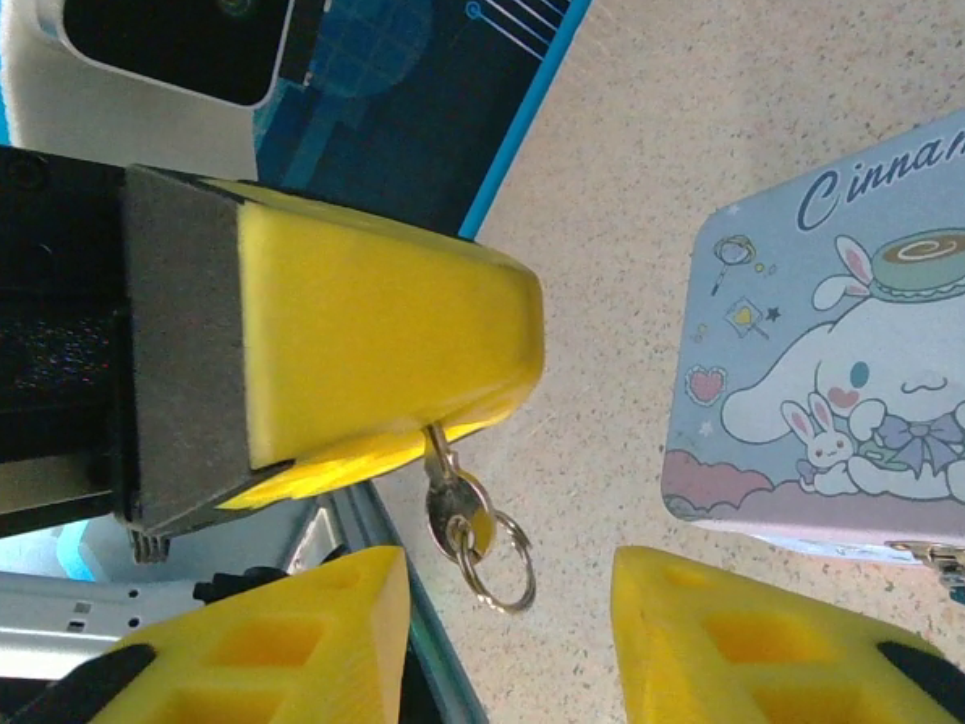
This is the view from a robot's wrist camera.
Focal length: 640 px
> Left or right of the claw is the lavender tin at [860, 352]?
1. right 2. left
1
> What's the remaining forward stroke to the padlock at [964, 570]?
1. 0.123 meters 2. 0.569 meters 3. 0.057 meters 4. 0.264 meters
3
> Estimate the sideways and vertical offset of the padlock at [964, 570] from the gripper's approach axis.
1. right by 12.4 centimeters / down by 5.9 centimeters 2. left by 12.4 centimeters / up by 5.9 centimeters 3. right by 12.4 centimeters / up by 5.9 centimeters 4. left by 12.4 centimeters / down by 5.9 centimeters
1
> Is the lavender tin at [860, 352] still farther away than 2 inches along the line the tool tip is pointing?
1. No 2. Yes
2
